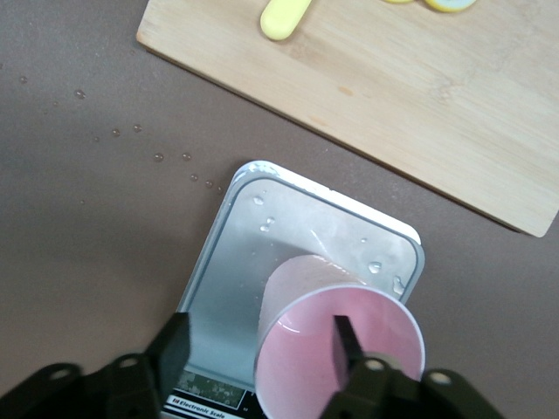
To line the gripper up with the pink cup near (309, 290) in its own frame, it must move 30 mm up.
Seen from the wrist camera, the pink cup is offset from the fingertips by 22 mm to the right.
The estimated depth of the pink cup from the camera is 147 mm.
